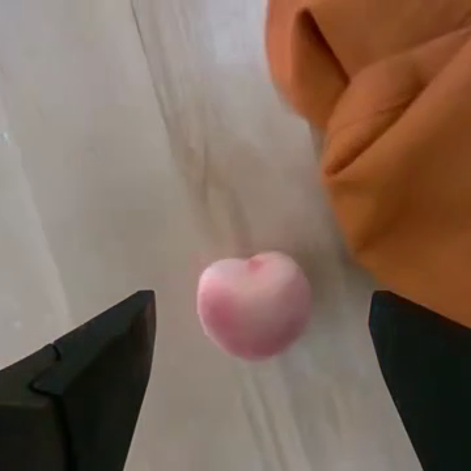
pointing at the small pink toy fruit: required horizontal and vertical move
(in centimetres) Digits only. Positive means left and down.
+0.4, -0.1

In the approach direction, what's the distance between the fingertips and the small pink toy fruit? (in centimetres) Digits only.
0.9

